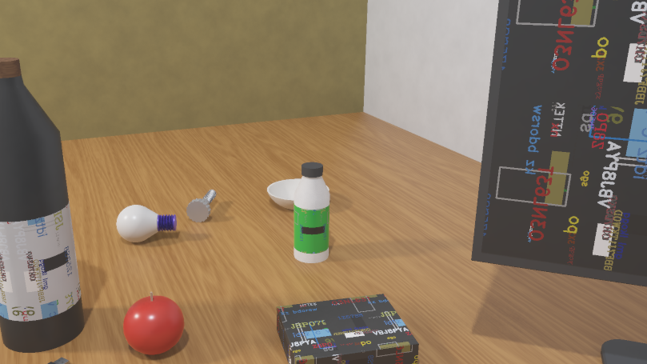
> For my depth test, please say which of the bottle at [25, 214] and the bulb at [142, 223] is the farther object.
The bulb.
> Report the depth value at the spot at pixel [604, 134].
545 millimetres.
> what is distance of the spot at pixel [483, 26] to the camera
1271 millimetres.
> Distance from the bottle at [25, 214] to the box at [345, 338]?
352 millimetres.
> What's the range from the camera to the box at [345, 338]?
641 millimetres.
> Using depth, how far is the spot at pixel [565, 270] from the spot at pixel [534, 262]?
29 millimetres.
> How far is the spot at pixel [612, 135] located from the bulb at [142, 223]?
642 millimetres.
> Estimate the camera's range to the spot at pixel [565, 270].
595 millimetres.
